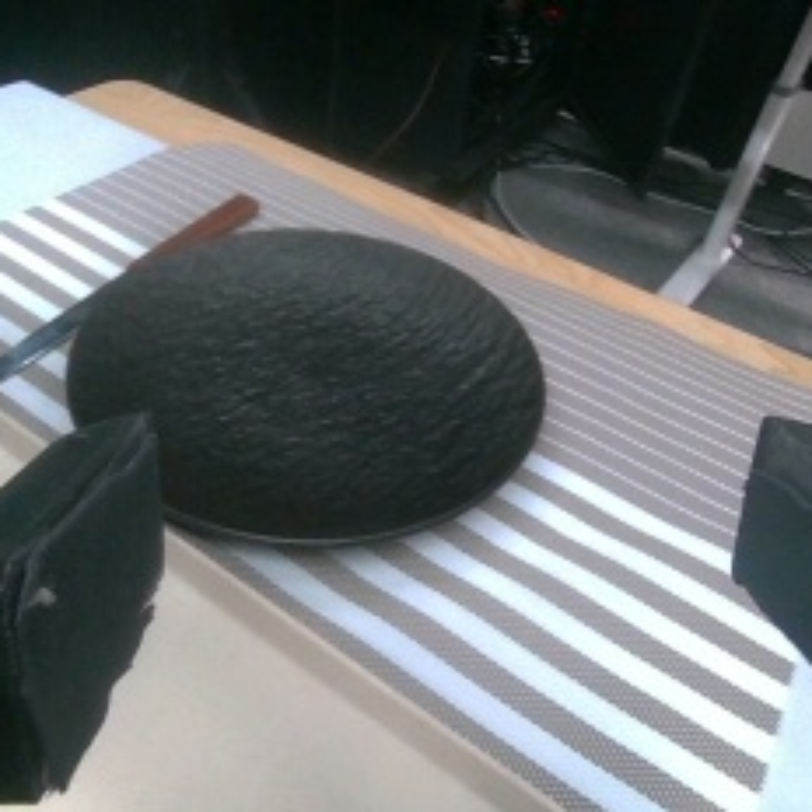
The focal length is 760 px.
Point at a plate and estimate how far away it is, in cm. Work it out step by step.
Position in the image: (309, 376)
Endpoints: (68, 386), (544, 386)
Size in the image = 544 - 68 = 476 px
True size ≈ 20.3 cm
Distance from the camera = focal length * true size / size in the image = 760 * 20.3 / 476 = 32.4 cm
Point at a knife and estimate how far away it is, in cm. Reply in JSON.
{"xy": [47, 341], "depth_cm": 36.2}
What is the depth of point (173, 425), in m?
0.317
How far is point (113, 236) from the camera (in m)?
0.434
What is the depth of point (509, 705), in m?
0.255
